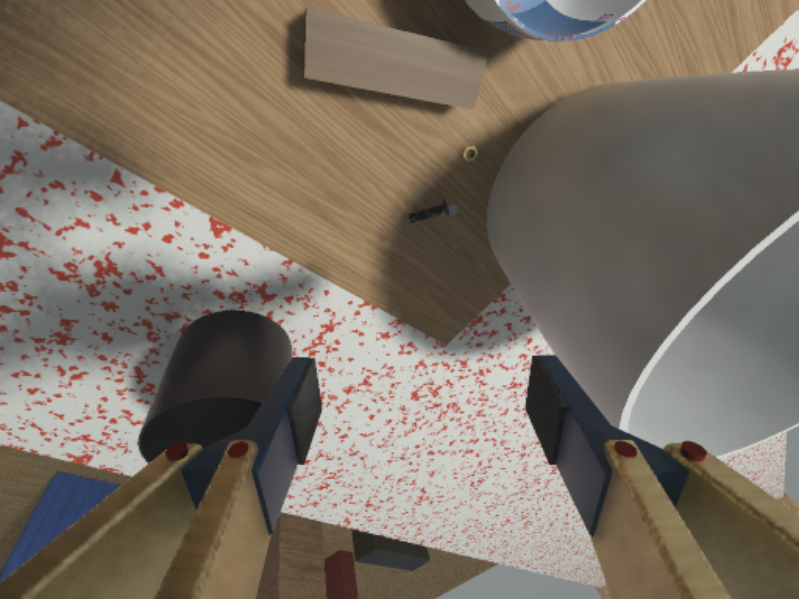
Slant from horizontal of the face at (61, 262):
0°
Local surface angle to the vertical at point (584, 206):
6°
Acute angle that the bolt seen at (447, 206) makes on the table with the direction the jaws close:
10°
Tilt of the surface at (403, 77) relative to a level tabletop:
0°
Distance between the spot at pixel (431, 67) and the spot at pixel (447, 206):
3.6 inches
